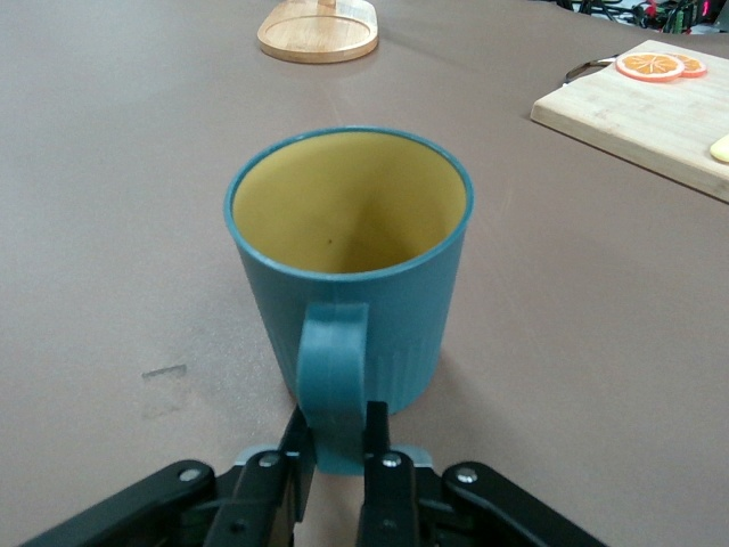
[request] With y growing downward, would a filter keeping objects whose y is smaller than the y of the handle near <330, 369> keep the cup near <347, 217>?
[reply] yes
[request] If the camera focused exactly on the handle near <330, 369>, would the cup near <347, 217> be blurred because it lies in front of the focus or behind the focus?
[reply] behind the focus
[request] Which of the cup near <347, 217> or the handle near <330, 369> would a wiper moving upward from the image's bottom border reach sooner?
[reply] the handle
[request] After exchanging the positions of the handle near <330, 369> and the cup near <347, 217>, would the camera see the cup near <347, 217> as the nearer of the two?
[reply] yes
